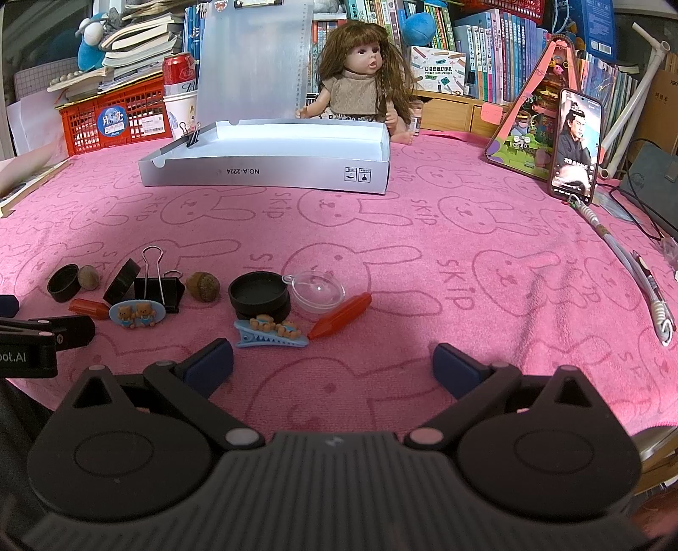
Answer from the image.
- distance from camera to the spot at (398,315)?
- 18.3 centimeters
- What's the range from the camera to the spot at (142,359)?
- 14.7 centimeters
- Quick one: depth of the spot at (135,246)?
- 23.1 centimeters
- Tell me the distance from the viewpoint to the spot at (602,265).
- 23.2 centimeters
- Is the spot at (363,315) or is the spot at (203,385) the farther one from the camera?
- the spot at (363,315)
